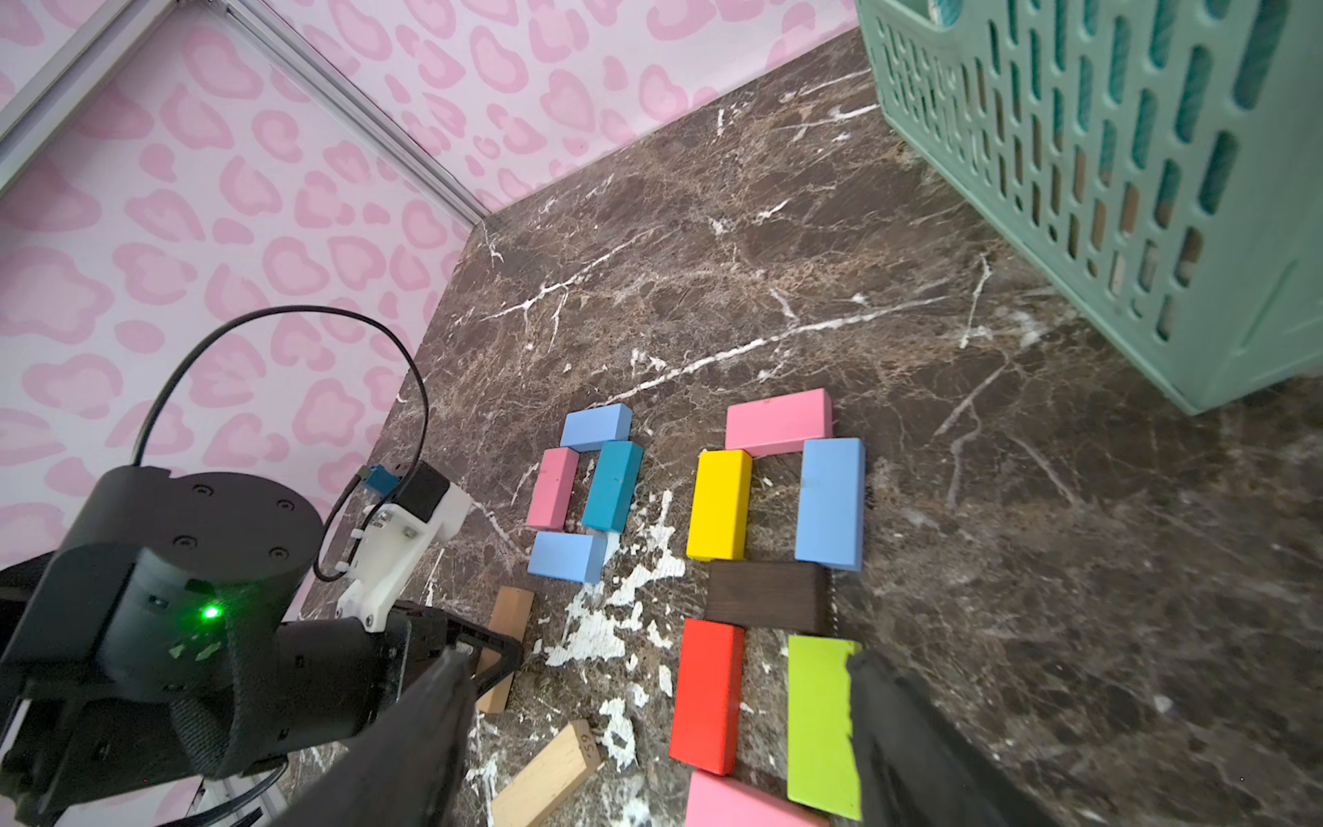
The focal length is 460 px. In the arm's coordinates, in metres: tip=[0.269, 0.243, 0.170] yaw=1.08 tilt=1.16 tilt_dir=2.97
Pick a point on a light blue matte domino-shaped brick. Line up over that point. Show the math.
Light blue matte domino-shaped brick: pixel (829, 535)
Spot straight below the gripper: (871, 718)
Error right in the picture ≈ 0.002 m
Error up in the picture ≈ 0.071 m
Picture right, in the arm's axes = (cos(yaw), sin(yaw)) = (cos(1.08), sin(1.08)) = (0.471, 0.882)
Picture up, in the arm's axes = (-sin(yaw), cos(yaw)) = (-0.882, 0.471)
Move = error right * picture right + error up * picture up = 0.002 * (0.471, 0.882) + 0.071 * (-0.882, 0.471) = (-0.062, 0.035) m
Target = tip + move = (0.269, 0.243) + (-0.062, 0.035) = (0.207, 0.278) m
Length of the move = sqrt((-0.062)^2 + 0.035^2) = 0.071 m
Lined up to begin with (within 0.02 m)? 0.071 >= 0.02, so no
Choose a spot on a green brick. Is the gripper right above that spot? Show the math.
Green brick: pixel (824, 777)
Spot straight below the gripper: (871, 718)
Error right in the picture ≈ -0.019 m
Error up in the picture ≈ -0.019 m
Picture right, in the arm's axes = (cos(yaw), sin(yaw)) = (cos(1.08), sin(1.08)) = (0.471, 0.882)
Picture up, in the arm's axes = (-sin(yaw), cos(yaw)) = (-0.882, 0.471)
Move = error right * picture right + error up * picture up = -0.019 * (0.471, 0.882) + (-0.019) * (-0.882, 0.471) = (0.008, -0.026) m
Target = tip + move = (0.269, 0.243) + (0.008, -0.026) = (0.277, 0.217) m
Length of the move = sqrt(0.008^2 + (-0.026)^2) = 0.027 m
Lined up (within 0.02 m)? 0.027 >= 0.02, so no
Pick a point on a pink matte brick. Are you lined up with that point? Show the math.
Pink matte brick: pixel (769, 426)
Spot straight below the gripper: (871, 718)
Error right in the picture ≈ -0.019 m
Error up in the picture ≈ 0.136 m
Picture right, in the arm's axes = (cos(yaw), sin(yaw)) = (cos(1.08), sin(1.08)) = (0.471, 0.882)
Picture up, in the arm's axes = (-sin(yaw), cos(yaw)) = (-0.882, 0.471)
Move = error right * picture right + error up * picture up = -0.019 * (0.471, 0.882) + 0.136 * (-0.882, 0.471) = (-0.129, 0.047) m
Target = tip + move = (0.269, 0.243) + (-0.129, 0.047) = (0.140, 0.290) m
Length of the move = sqrt((-0.129)^2 + 0.047^2) = 0.137 m
Lined up (within 0.02 m)? 0.137 >= 0.02, so no
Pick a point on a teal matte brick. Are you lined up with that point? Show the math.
Teal matte brick: pixel (622, 455)
Spot straight below the gripper: (871, 718)
Error right in the picture ≈ -0.130 m
Error up in the picture ≈ 0.153 m
Picture right, in the arm's axes = (cos(yaw), sin(yaw)) = (cos(1.08), sin(1.08)) = (0.471, 0.882)
Picture up, in the arm's axes = (-sin(yaw), cos(yaw)) = (-0.882, 0.471)
Move = error right * picture right + error up * picture up = -0.130 * (0.471, 0.882) + 0.153 * (-0.882, 0.471) = (-0.196, -0.043) m
Target = tip + move = (0.269, 0.243) + (-0.196, -0.043) = (0.073, 0.200) m
Length of the move = sqrt((-0.196)^2 + (-0.043)^2) = 0.201 m
Lined up (within 0.02 m)? 0.201 >= 0.02, so no
